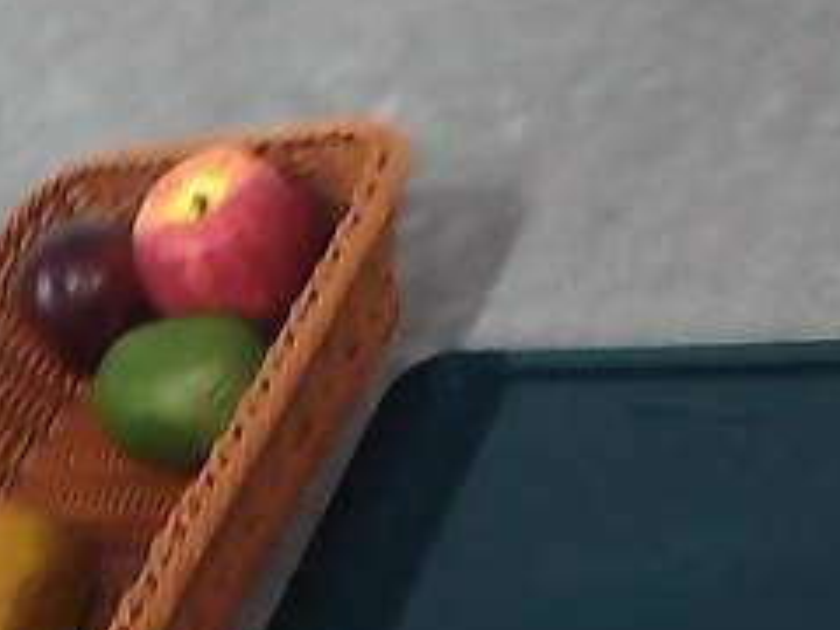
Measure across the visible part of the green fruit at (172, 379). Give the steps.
True span ≈ 5.8 cm
Opposite edges: (130, 458), (207, 316)
Span in pixels = √((207 − 130)² + (458 − 316)²) = 162 px
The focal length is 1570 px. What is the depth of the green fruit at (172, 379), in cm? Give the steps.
Depth = focal length × true span / span in pixels = 1570 × 5.8 / 162 = 56.2 cm
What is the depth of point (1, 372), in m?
0.636
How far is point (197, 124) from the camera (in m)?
0.785
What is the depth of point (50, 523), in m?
0.548
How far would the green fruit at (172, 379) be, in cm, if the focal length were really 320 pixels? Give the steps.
Depth = focal length × true span / span in pixels = 320 × 5.8 / 162 = 11.5 cm
